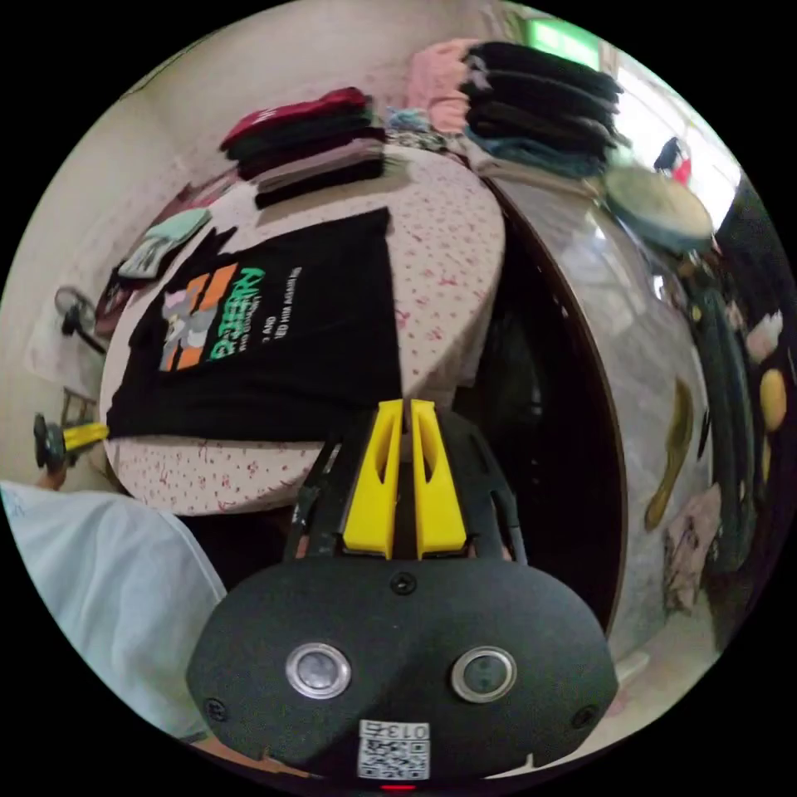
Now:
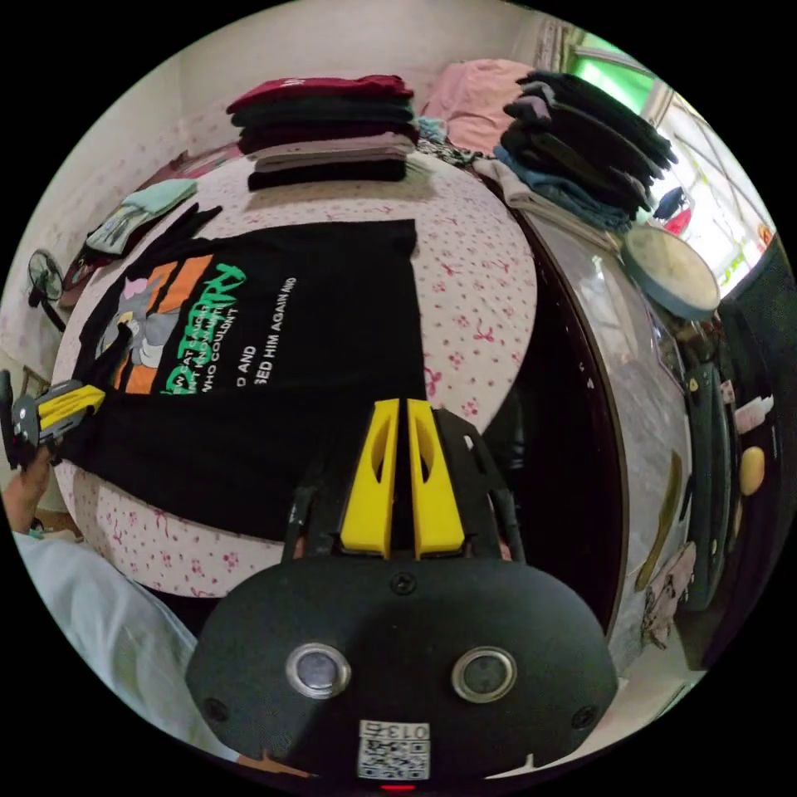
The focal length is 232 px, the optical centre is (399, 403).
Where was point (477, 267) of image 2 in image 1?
[444, 232]
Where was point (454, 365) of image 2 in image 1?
[420, 306]
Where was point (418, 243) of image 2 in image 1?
[393, 224]
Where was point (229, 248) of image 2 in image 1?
[248, 256]
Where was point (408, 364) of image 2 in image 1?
[384, 310]
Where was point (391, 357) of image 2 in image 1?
[370, 306]
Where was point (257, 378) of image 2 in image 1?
[277, 335]
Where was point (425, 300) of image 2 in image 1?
[397, 264]
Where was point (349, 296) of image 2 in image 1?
[339, 272]
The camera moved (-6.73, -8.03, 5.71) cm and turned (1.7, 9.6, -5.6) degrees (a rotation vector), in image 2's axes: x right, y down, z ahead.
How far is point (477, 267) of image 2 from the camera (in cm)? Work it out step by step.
Same point in image 1: (444, 232)
Lens distortion: too large to triangulate
Depth ~ 29.9 cm
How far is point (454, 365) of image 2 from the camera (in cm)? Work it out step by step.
Same point in image 1: (420, 306)
Lens distortion: small
Without the rotation = (420, 306) rotated by (-1.7, -9.6, 5.6) degrees = (390, 315)
Parallax in x = 390 - 454 = -64 px
Pixels from centre = 390 - 399 = -9 px
Depth = (focal length * move right - pixels from centre * move ahead) / parallax = (232 * (-6.73) - (-9) * 5.71) / (-64) = (-1561.36 - (-51.39)) / (-64) = -1509.97 / (-64) = 23.6 cm
